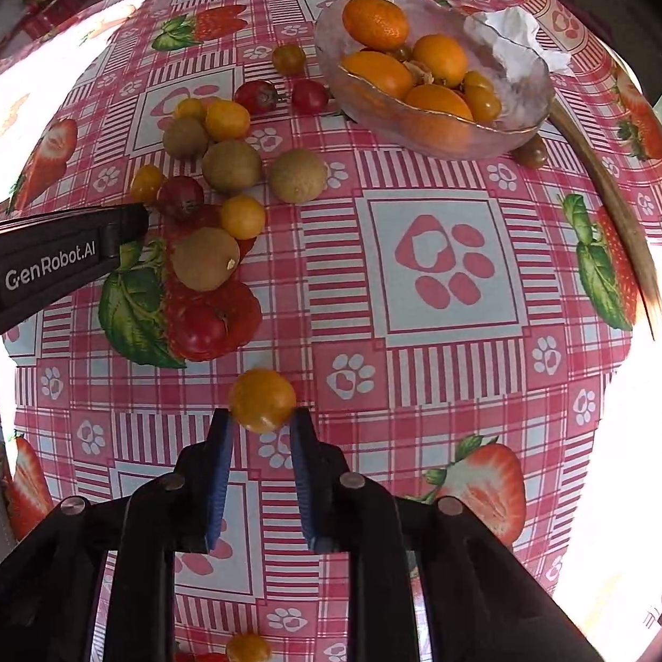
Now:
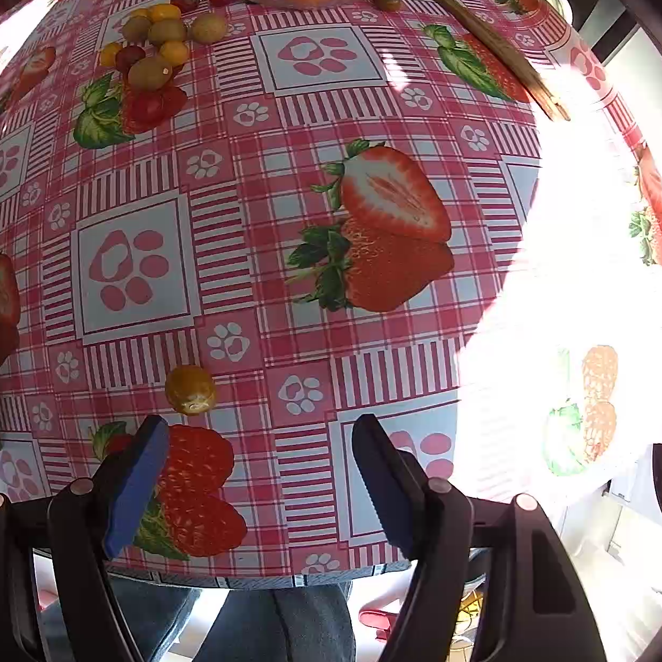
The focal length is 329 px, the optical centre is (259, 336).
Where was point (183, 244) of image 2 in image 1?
[251, 535]
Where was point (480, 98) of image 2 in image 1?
[603, 336]
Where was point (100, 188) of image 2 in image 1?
[142, 430]
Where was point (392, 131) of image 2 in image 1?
[510, 417]
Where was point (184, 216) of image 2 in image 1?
[254, 507]
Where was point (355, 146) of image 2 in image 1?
[466, 445]
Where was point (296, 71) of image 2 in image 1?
[418, 295]
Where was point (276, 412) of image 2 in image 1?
[319, 659]
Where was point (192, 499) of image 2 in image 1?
out of view
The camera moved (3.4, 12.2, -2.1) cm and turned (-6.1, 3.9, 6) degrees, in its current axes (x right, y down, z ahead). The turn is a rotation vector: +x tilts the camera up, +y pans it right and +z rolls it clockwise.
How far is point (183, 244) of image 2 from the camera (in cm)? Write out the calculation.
Same point in image 1: (251, 535)
Lens distortion: too large to triangulate
Depth ≈ 15.6 cm
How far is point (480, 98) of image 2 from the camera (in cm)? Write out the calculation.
Same point in image 1: (603, 336)
Lens distortion: too large to triangulate
Depth ≈ 13.1 cm
